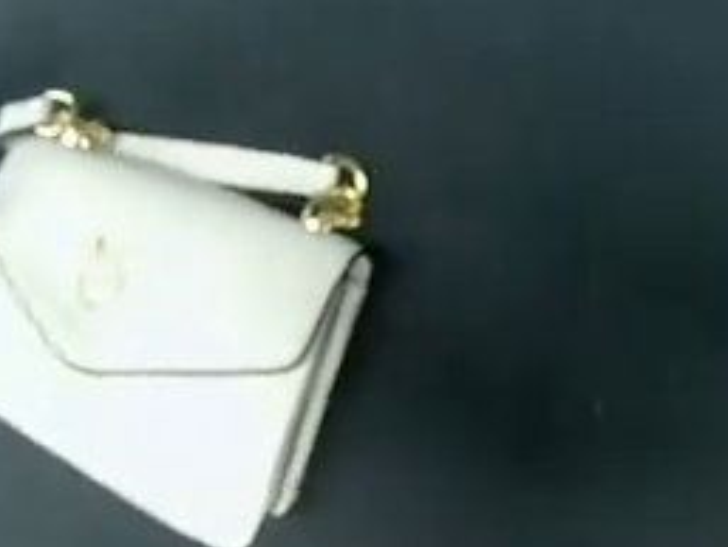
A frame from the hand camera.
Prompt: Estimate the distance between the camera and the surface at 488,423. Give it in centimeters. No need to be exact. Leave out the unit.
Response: 25

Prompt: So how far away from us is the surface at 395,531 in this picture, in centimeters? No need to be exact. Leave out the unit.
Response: 26

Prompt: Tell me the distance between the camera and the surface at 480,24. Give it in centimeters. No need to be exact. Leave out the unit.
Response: 26

